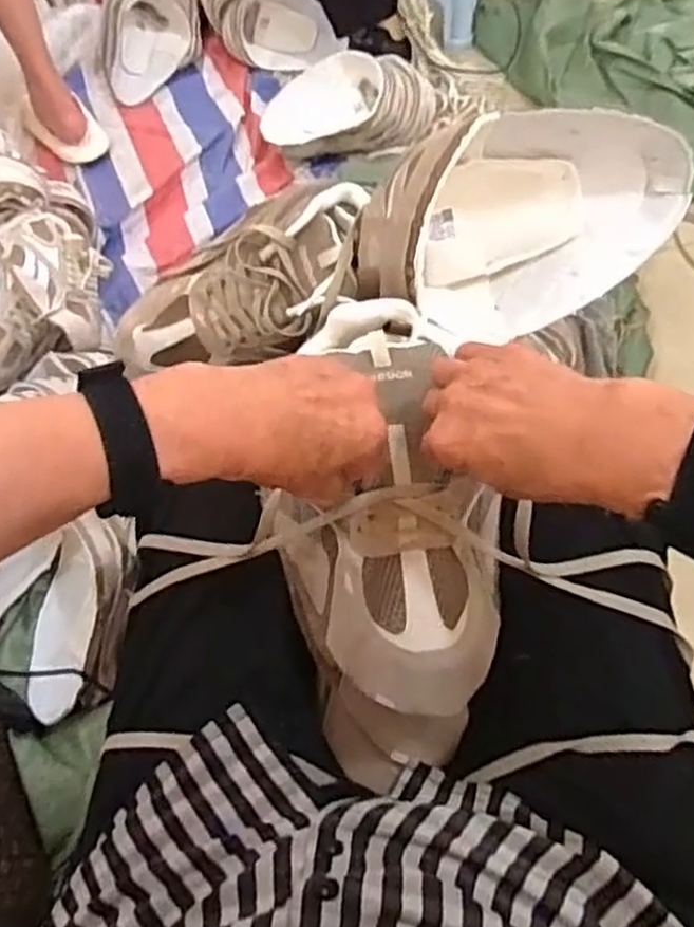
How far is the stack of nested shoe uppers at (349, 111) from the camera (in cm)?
142.4
